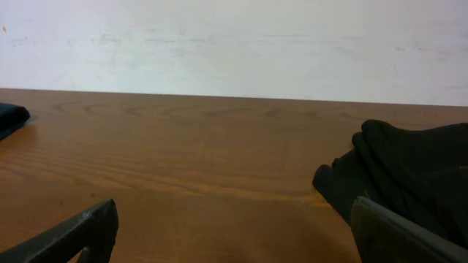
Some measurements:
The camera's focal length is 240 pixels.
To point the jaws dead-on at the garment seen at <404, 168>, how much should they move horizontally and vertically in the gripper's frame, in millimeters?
You'd move 203 millimeters to the right and 86 millimeters down.

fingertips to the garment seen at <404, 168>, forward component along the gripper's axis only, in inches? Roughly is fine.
7 inches along the approach axis.

